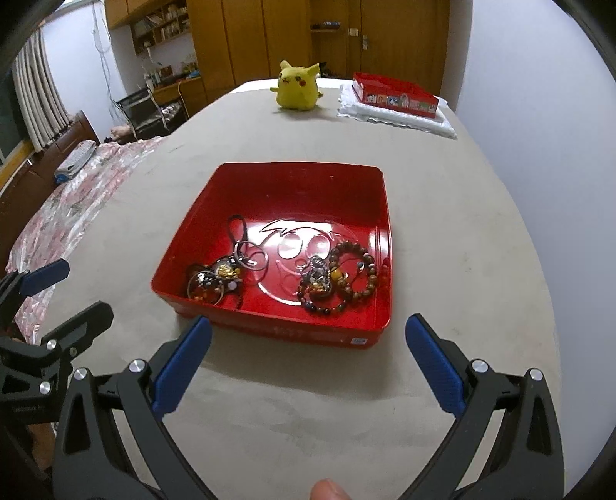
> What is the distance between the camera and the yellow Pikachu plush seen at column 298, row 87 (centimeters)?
53.9
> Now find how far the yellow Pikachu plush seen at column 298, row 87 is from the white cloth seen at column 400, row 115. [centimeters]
29.3
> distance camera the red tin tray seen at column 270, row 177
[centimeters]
34.7
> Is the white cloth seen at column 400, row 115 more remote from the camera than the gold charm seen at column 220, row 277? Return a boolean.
true
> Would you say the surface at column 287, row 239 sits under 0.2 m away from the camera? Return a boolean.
false
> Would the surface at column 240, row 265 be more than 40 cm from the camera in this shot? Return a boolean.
false
